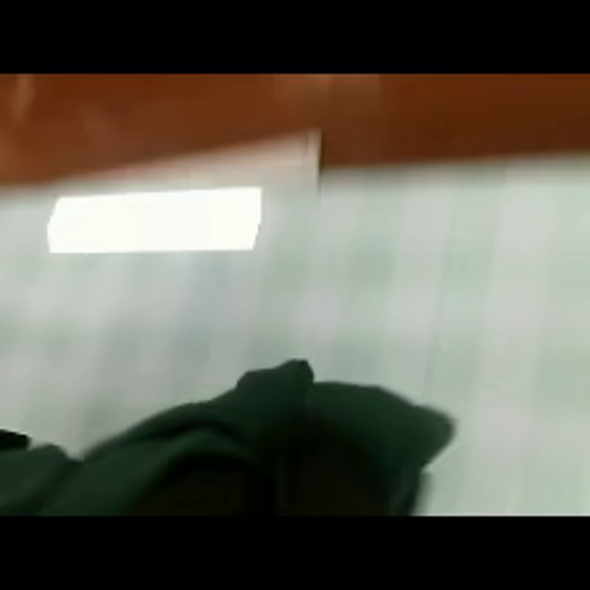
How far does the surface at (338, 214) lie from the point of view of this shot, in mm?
About 558 mm.
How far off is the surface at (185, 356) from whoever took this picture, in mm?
About 562 mm.
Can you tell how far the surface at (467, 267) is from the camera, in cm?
About 49.3 cm.
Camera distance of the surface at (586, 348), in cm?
About 44.0 cm.
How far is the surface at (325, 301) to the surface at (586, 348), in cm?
About 20.4 cm.
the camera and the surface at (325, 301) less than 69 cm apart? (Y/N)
Y.
